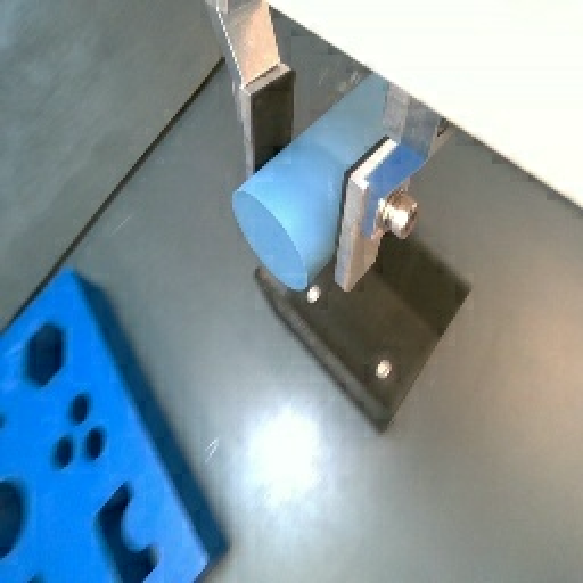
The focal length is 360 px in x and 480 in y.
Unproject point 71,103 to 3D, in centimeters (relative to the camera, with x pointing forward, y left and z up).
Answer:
(35.7, 21.5, 14.5)

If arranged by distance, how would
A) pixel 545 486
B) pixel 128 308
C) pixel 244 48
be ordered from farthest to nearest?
pixel 128 308 > pixel 545 486 > pixel 244 48

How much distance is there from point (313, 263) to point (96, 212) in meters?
0.339

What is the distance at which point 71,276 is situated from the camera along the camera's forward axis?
12.51 inches

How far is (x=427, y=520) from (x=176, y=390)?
0.732 feet

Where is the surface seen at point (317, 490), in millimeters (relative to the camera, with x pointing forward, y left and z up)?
(284, -26, -118)

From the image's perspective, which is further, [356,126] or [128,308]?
[128,308]

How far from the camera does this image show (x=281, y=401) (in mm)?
307

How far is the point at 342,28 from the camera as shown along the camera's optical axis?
0.261 ft

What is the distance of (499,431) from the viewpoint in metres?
0.270

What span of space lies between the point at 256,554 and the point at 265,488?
3.7cm

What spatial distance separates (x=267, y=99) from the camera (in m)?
0.140

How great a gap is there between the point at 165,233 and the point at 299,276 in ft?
0.890

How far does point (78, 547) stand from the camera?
0.842 feet

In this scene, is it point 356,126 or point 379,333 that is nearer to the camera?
point 356,126

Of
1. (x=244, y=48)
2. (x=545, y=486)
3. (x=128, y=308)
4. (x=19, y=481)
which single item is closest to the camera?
(x=244, y=48)

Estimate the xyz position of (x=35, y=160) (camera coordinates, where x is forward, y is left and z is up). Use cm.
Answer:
(35.3, 25.0, 10.0)

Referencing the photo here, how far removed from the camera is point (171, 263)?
1.183 feet

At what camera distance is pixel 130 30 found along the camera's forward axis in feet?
1.195

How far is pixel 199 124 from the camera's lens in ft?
1.306

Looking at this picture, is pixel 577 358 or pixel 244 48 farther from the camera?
pixel 577 358

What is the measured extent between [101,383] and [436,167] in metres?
0.328

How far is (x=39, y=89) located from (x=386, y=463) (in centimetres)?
41.0
